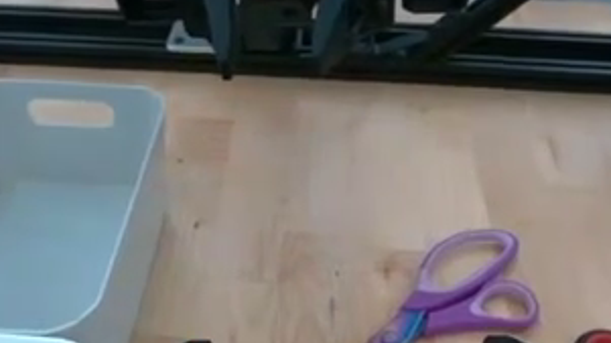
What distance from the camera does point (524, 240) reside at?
1.446 feet

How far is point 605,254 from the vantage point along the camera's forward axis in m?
0.433

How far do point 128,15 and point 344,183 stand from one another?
0.193 m

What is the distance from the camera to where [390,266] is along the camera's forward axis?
0.417 m

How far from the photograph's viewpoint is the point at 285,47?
57.8cm

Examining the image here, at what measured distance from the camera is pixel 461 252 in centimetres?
42.9

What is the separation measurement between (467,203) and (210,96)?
23.0cm

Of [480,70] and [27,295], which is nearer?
[27,295]

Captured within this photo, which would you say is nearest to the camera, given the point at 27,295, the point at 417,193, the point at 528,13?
the point at 27,295

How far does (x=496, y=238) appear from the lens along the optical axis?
1.430 feet

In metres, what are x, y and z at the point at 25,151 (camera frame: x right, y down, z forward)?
(-0.190, -0.013, 0.442)

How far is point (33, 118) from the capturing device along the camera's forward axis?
0.431 meters

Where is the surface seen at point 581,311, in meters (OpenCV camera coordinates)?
(0.167, 0.085, 0.395)

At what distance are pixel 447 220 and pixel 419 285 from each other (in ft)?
0.241

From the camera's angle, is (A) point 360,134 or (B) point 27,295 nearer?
(B) point 27,295

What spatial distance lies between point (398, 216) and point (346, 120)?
4.54 inches

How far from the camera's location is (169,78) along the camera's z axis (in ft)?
1.892

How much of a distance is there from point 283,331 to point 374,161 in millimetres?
172

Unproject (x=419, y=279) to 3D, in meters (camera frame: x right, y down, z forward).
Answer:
(0.069, 0.066, 0.401)

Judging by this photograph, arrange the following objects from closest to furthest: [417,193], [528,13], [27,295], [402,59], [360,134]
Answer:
[27,295] < [417,193] < [360,134] < [402,59] < [528,13]

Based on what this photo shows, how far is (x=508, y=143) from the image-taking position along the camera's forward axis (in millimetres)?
523

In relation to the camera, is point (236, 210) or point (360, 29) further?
point (236, 210)

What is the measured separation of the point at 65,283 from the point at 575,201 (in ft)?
1.147
